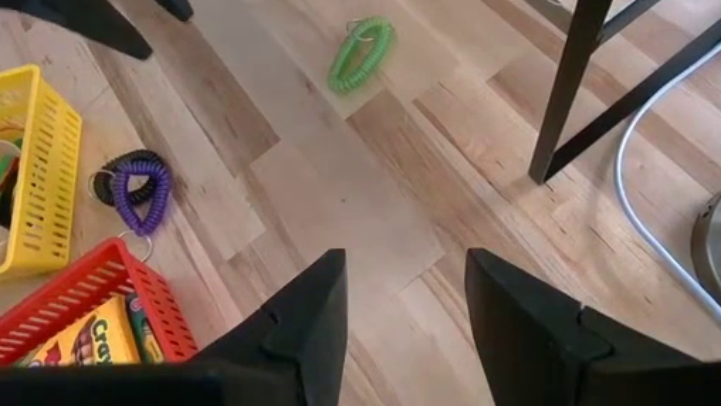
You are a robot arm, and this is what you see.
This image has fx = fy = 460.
**Question:** How far away from the viewer does the spot at pixel 118,196 sit? Measure in centimeters. Round it. Use a full sentence.
**Answer:** The camera sees the spot at pixel 118,196 at a depth of 33 centimeters.

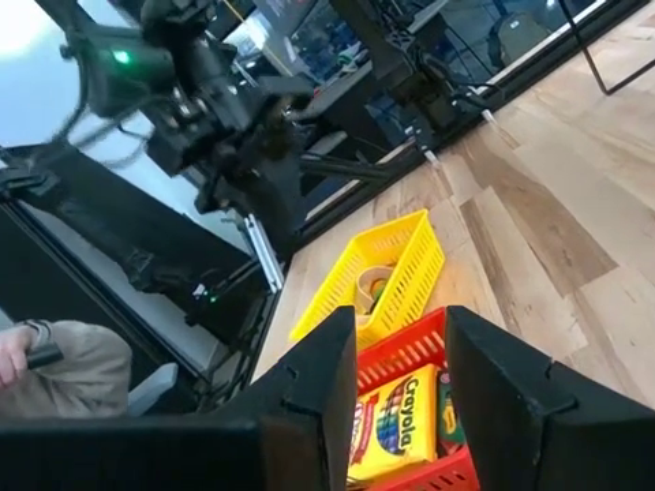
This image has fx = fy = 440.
**Question:** How far away from the viewer does the spot at pixel 214,358 sit? Measure in centimeters. Round it. Use a full sentence.
**Answer:** The camera sees the spot at pixel 214,358 at a depth of 332 centimeters.

